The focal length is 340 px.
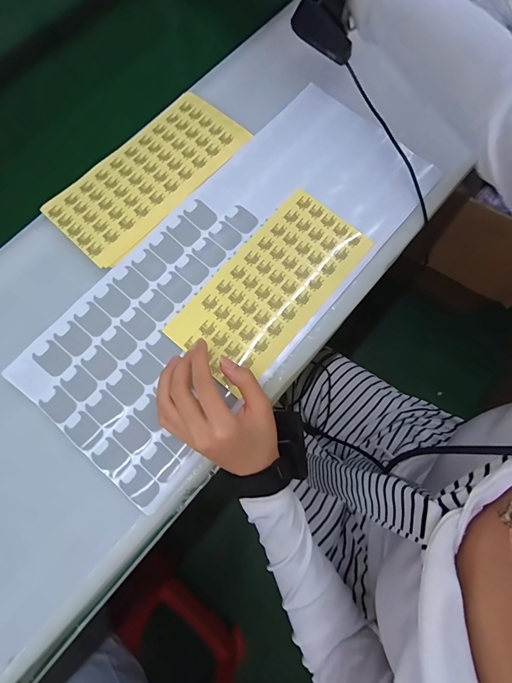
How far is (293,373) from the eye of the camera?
1.122 ft

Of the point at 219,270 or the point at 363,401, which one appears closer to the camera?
the point at 219,270

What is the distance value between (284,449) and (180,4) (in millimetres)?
964

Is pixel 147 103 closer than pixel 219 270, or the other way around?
pixel 219 270

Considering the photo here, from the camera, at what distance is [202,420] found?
265 millimetres

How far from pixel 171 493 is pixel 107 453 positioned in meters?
0.070

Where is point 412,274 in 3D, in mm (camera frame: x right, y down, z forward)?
(452, -193, 972)

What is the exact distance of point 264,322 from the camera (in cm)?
34.1

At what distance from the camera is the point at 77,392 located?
12.83 inches

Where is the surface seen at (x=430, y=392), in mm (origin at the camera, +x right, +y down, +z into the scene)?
(560, 162, 1080)

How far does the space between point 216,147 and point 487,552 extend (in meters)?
0.435

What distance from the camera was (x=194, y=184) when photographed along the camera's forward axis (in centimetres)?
38.1

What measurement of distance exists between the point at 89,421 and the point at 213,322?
0.493 ft

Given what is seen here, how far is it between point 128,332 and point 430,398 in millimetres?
1028

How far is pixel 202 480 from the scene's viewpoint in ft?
1.049

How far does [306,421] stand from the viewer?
0.597 m

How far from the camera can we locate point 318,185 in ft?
1.274

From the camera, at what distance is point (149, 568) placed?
32.30 inches

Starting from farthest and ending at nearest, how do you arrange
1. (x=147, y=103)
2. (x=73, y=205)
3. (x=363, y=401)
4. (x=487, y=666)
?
(x=147, y=103) → (x=363, y=401) → (x=73, y=205) → (x=487, y=666)

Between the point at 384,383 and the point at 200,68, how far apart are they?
0.864 m

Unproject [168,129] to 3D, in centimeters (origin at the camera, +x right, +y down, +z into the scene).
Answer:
(-10.2, -24.9, 39.8)

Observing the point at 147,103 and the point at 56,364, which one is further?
the point at 147,103

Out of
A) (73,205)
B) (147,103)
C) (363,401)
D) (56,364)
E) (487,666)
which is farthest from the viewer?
(147,103)
